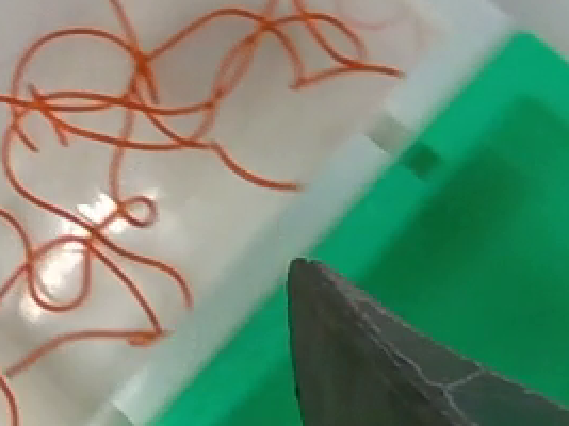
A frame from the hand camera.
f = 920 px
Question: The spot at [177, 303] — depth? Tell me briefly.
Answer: Roughly 28.4 centimetres.

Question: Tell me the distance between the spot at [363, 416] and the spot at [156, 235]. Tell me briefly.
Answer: Best guess: 18.4 centimetres.

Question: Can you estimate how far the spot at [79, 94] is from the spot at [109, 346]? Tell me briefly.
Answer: Roughly 8.0 centimetres.

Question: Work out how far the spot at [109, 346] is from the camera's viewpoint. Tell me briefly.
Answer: 28.6 centimetres.

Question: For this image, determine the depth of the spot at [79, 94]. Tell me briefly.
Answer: Depth: 28.8 centimetres.

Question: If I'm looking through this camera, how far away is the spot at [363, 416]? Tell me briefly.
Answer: Around 10.9 centimetres.

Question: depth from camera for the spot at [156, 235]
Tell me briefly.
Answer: Looks like 28.5 centimetres.

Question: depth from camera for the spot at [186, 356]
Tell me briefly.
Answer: 27.9 centimetres or so.

